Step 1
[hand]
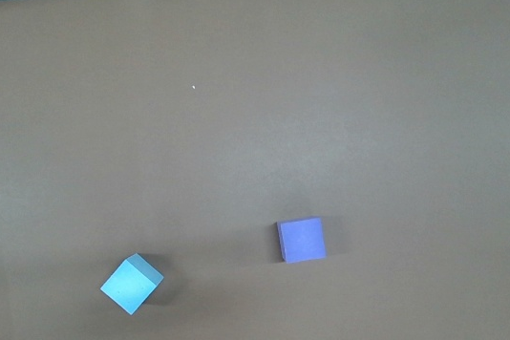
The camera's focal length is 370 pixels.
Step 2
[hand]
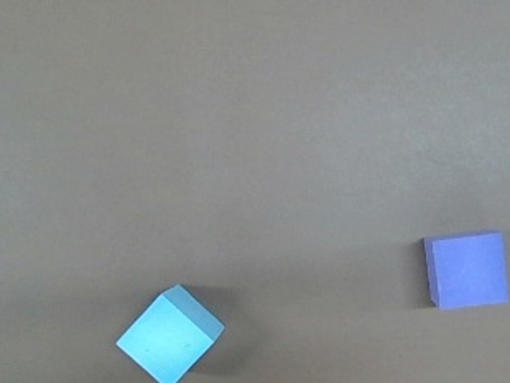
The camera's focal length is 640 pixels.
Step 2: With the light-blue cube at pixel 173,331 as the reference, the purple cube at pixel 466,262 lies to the right in the picture.
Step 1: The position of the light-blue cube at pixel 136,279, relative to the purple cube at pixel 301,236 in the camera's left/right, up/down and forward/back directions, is 0.24 m left, 0.06 m down and 0.00 m forward.
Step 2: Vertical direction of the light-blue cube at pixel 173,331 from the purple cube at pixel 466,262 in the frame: down
